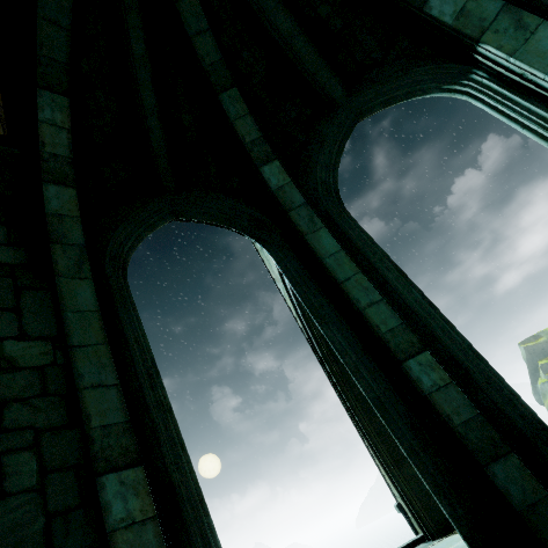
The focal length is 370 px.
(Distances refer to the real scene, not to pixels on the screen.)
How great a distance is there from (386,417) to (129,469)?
9.13 feet

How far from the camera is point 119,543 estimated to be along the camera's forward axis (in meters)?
2.33

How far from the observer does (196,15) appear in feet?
18.7

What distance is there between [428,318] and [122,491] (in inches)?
152

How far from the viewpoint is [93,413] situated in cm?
293

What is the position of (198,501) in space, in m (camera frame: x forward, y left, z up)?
(3.13, 0.69, -2.08)

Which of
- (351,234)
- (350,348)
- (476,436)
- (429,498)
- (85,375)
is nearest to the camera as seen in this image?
(85,375)

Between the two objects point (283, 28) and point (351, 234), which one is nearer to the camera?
point (351, 234)

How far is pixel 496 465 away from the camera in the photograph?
136 inches

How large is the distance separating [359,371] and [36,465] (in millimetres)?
3419

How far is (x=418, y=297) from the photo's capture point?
489cm

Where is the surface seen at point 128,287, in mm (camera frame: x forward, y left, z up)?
(4738, 1928, -203)

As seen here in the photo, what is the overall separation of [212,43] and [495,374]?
5.87m

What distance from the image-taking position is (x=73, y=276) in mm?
3875

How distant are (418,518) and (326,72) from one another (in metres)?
7.41

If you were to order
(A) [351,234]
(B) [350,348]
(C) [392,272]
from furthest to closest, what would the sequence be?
(A) [351,234], (C) [392,272], (B) [350,348]

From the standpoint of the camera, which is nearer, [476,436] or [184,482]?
[184,482]

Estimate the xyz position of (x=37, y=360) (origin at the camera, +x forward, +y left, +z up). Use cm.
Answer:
(308, 211, -78)

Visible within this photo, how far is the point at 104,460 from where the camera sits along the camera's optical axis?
2690 millimetres

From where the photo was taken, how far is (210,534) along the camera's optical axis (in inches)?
117

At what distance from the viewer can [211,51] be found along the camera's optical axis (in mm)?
5855

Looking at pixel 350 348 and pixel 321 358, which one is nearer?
pixel 350 348

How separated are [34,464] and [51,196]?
3097 mm
